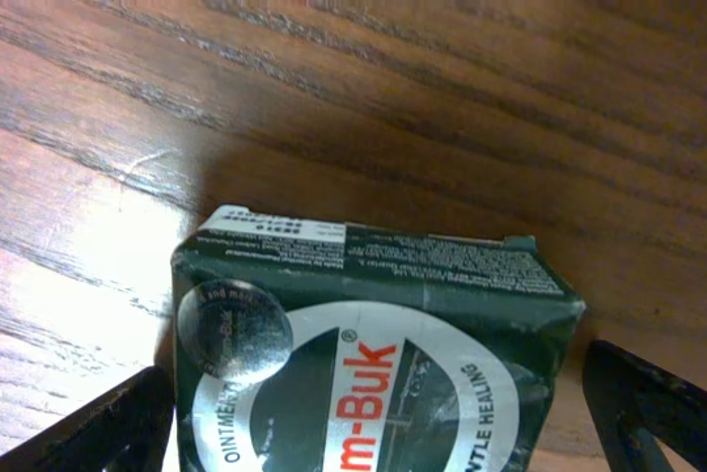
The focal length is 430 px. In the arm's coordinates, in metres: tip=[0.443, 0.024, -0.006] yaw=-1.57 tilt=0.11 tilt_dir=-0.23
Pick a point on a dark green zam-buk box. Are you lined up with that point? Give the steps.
Dark green zam-buk box: pixel (431, 316)
Where the gripper would land: (360, 390)
Error right in the image ≈ 0.010 m
Error up in the image ≈ 0.030 m
Image right, in the arm's axes = (cos(yaw), sin(yaw)) = (cos(-1.57), sin(-1.57)) = (0.001, -1.000)
Image up, in the arm's axes = (-sin(yaw), cos(yaw)) = (1.000, 0.001)
Move = error right · image right + error up · image up = 0.010 · (0.001, -1.000) + 0.030 · (1.000, 0.001) = (0.030, -0.010) m
New position = tip + move = (0.443, 0.024) + (0.030, -0.010) = (0.473, 0.014) m
Length of the move = √(0.030² + (-0.010)²) = 0.032 m
Lined up (within 0.02 m)? 0.032 ≥ 0.02, so no
